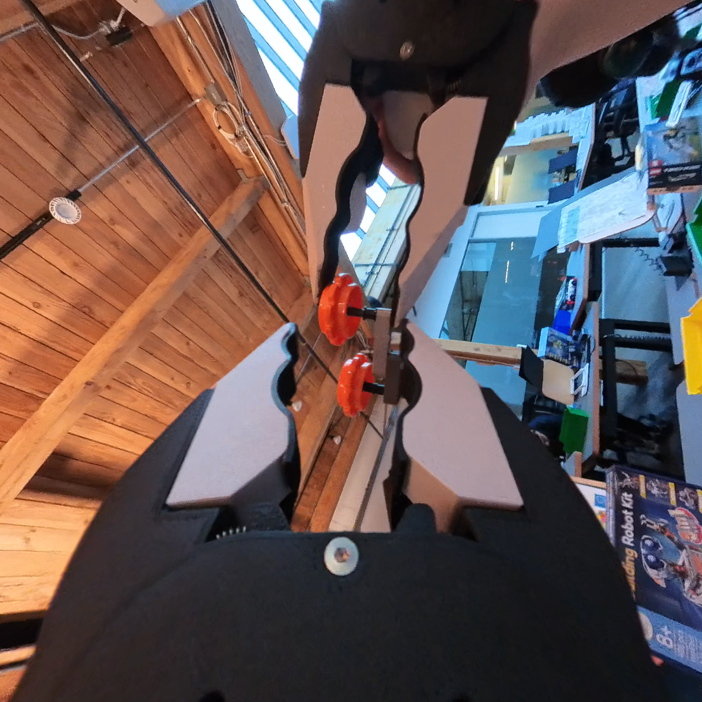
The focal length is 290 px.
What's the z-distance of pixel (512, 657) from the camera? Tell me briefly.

I'd estimate 0.04 m.

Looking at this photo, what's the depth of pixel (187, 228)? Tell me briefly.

Maybe 2.25 m.

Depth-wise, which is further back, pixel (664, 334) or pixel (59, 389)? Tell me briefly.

Pixel (664, 334) is the more distant one.

